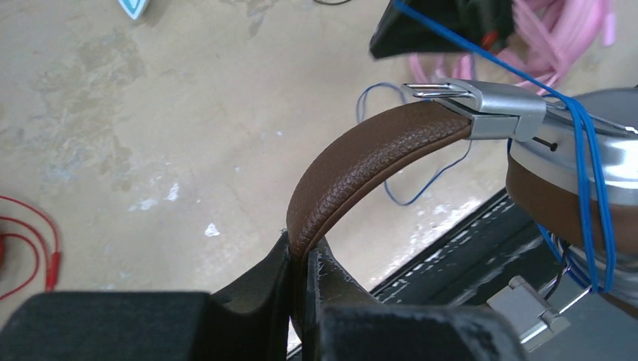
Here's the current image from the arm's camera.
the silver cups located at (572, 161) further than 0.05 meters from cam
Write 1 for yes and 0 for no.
1

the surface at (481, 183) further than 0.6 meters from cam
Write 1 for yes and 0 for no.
0

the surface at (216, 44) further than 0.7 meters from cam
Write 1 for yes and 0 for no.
0

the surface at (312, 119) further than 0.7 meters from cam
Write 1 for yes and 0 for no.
0

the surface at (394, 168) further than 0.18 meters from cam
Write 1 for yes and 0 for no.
0

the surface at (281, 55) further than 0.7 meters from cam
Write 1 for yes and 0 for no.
0

